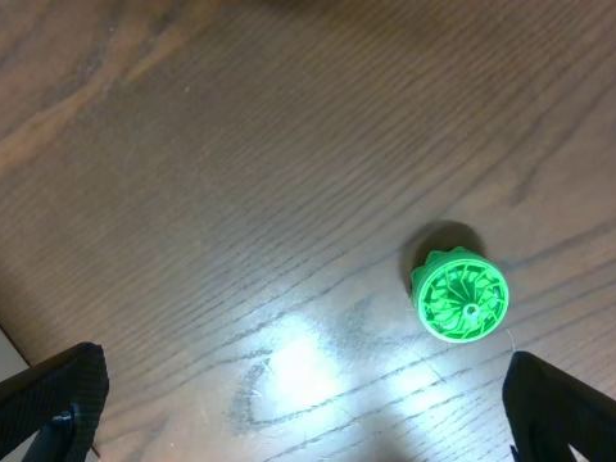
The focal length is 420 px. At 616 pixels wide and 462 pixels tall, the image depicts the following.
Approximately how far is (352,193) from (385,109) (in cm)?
5.0

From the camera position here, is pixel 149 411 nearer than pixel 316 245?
No

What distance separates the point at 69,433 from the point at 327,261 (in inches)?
7.13

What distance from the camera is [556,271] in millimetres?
253

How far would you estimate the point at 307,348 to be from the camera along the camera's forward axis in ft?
0.873

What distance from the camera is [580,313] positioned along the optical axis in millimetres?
260

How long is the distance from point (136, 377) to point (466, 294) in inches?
8.40

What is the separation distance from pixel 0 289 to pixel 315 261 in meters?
0.199

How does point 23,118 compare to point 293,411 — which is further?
point 293,411

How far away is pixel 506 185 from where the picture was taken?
9.48 inches

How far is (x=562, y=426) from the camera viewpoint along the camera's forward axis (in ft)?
0.248

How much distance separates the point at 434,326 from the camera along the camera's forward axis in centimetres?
23.7

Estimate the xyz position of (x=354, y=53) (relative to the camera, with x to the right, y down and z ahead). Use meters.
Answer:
(0.025, -0.096, 0.224)

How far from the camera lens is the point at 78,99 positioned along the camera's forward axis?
0.751ft

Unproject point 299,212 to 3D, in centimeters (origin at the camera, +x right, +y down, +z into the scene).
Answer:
(-0.5, -1.1, 24.5)

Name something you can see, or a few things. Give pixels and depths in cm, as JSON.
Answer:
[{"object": "green ridged toy", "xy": [461, 298], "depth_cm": 23.2}]

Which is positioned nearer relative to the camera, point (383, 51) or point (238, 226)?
point (383, 51)

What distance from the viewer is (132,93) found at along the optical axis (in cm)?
22.8
